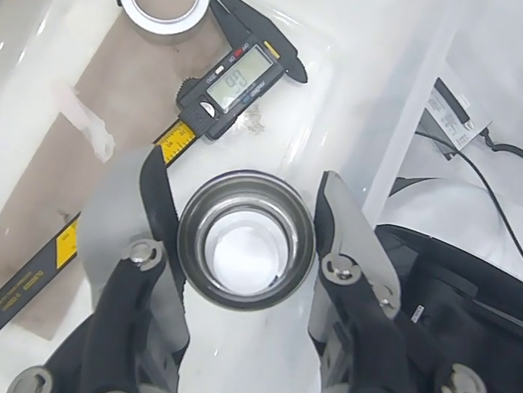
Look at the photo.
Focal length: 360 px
the steel sleeve @ column 202, row 254, width
Report lengths in cm. 4.3 cm
Need the farther of the brown strip @ column 69, row 157 and the steel sleeve @ column 202, row 254 from the camera. The brown strip
The brown strip @ column 69, row 157 from the digital caliper @ column 236, row 76, distance? Report lengths in cm. 10.6 cm
